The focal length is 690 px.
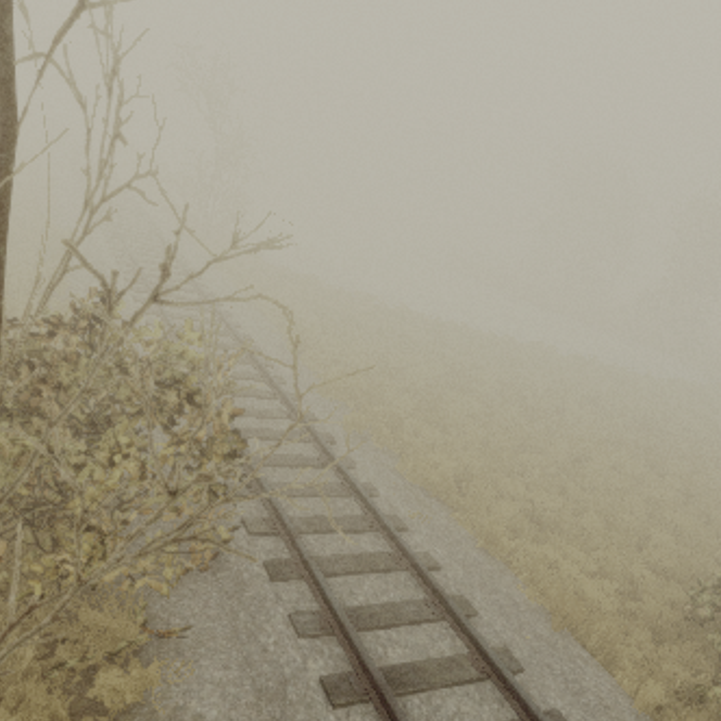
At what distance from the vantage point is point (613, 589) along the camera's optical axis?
1115cm

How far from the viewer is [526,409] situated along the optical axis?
2024 centimetres

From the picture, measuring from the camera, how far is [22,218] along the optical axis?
2525 cm

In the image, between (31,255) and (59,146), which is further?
(59,146)

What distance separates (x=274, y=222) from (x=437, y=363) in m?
32.1

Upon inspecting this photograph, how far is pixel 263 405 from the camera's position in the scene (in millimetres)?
14581

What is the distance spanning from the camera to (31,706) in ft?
23.6

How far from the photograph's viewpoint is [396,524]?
434 inches

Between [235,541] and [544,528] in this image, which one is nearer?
[235,541]

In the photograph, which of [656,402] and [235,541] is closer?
[235,541]

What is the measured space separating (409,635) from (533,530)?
552cm

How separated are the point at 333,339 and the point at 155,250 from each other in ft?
27.8

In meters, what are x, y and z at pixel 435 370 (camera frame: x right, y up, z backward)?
(2.43, -0.28, -21.51)

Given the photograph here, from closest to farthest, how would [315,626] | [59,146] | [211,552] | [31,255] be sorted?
[315,626] → [211,552] → [31,255] → [59,146]

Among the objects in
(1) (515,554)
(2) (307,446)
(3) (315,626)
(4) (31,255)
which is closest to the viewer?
(3) (315,626)

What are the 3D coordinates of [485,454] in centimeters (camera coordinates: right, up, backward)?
(283, -207, -1525)

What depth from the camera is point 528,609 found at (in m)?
10.0

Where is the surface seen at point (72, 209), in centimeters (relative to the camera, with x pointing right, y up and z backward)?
(-1129, 620, -3020)

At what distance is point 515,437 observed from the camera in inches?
690

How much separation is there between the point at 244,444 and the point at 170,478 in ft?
4.34

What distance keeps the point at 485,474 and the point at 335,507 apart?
423cm
